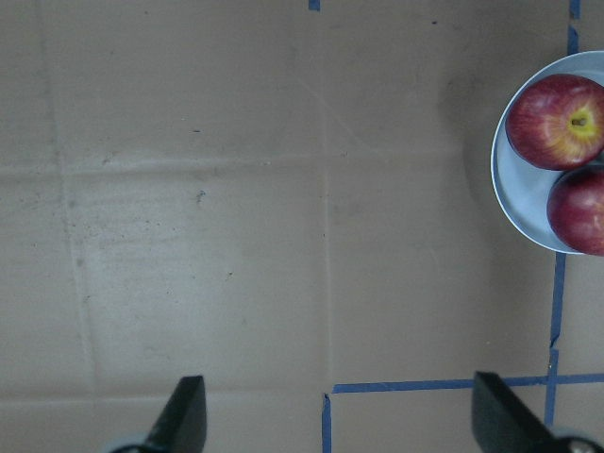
Reaching the apple at (554, 123) means the fingers travel 0.185 m to the right, 0.123 m up and 0.195 m forward.
